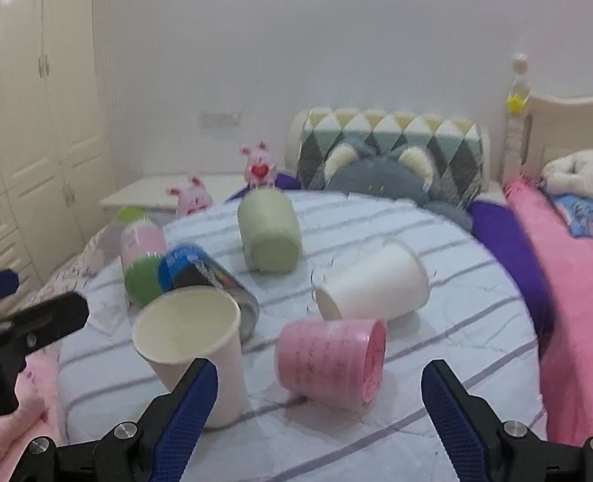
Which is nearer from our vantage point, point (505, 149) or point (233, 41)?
point (505, 149)

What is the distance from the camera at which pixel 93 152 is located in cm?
176.5

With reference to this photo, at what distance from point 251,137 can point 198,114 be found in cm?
32.7

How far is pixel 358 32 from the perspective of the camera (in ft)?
3.56

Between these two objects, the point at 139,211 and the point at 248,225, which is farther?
the point at 139,211

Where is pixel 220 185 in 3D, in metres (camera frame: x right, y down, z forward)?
(-0.350, -0.260, 1.492)

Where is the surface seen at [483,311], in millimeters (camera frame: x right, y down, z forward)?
(191, 68, 293)

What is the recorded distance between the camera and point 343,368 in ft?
0.64

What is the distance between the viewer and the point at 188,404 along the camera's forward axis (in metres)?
0.09

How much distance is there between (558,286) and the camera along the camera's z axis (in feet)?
1.78

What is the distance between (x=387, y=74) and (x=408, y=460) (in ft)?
4.16

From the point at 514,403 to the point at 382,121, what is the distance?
1.10 meters

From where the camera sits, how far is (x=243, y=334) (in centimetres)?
28.4

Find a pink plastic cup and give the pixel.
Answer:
(332, 365)

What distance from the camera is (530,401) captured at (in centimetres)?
20.2

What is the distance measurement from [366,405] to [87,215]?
6.884 ft

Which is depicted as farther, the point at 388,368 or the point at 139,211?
the point at 139,211

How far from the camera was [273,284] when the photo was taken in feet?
1.21
